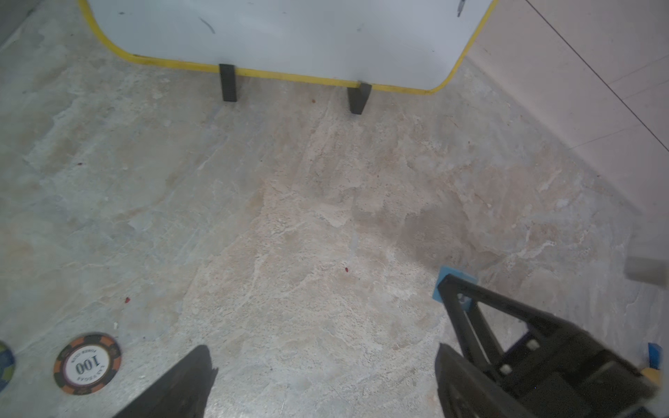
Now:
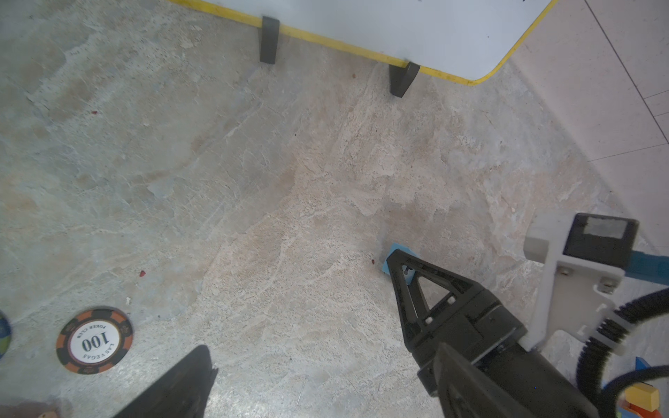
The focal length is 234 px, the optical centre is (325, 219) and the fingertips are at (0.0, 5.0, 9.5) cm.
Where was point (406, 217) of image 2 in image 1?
[377, 224]
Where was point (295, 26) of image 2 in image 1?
[249, 68]
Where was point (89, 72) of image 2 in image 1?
[74, 130]
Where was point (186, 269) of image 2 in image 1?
[167, 292]
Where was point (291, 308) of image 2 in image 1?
[268, 321]
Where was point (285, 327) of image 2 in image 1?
[264, 339]
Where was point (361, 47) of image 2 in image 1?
[314, 76]
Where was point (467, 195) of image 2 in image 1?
[438, 197]
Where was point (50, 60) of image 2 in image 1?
[41, 125]
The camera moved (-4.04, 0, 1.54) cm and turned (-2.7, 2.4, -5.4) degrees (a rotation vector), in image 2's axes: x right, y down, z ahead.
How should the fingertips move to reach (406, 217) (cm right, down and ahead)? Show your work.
Same point in image 1: (377, 224)
Lens distortion: small
Corrected for the turn = (377, 224) rotated by (2.7, -2.4, 5.4) degrees = (367, 217)
Disparity in x = 367 - 406 = -39 px
Pixels from centre = 367 - 325 = 42 px
Depth = (focal length * move right - pixels from centre * move ahead) / disparity = (234 * (-4.04) - 42 * 1.54) / (-39) = (-945.36 - 64.68) / (-39) = -1010.04 / (-39) = 25.9 cm
Right of the camera = (x - centre x) * depth / focal length = (406 - 325) * 25.9 / 234 = 9.0 cm
Down from the camera = (y - centre y) * depth / focal length = (217 - 219) * 25.9 / 234 = -0.2 cm
Offset = (right, down, depth) - fingertips = (9.0, -0.2, 25.9) - (0.0, 5.0, 9.5) = (9.0, -5.2, 16.4) cm
Between the fingers? no
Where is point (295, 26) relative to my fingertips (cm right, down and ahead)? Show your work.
Same point in image 1: (249, 68)
Lens distortion: small
Corrected for the turn = (249, 68) rotated by (2.7, -2.4, 5.4) degrees = (251, 42)
Disparity in x = 251 - 295 = -44 px
Pixels from centre = 251 - 325 = -74 px
Depth = (focal length * move right - pixels from centre * move ahead) / disparity = (234 * (-4.04) - (-74) * 1.54) / (-44) = (-945.36 - (-113.96)) / (-44) = -831.4 / (-44) = 18.9 cm
Right of the camera ~ -2.4 cm
Down from the camera ~ -14.6 cm
Offset = (right, down, depth) - fingertips = (-2.4, -14.6, 18.9) - (0.0, 5.0, 9.5) = (-2.4, -19.6, 9.4) cm
Between the fingers? no
